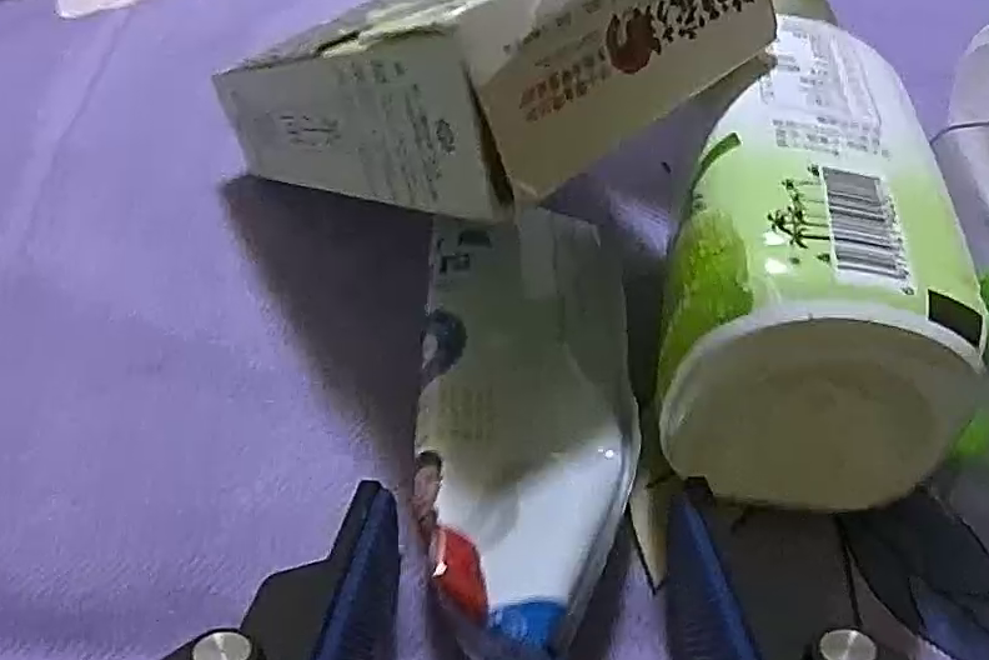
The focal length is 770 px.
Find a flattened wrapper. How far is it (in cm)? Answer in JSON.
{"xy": [523, 446], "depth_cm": 11.9}
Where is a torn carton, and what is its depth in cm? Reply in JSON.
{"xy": [505, 71], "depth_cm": 9.9}
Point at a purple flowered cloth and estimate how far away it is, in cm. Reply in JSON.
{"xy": [5, 296], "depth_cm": 17.0}
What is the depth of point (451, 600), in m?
0.103
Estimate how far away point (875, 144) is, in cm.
11.9
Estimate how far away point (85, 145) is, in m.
0.208
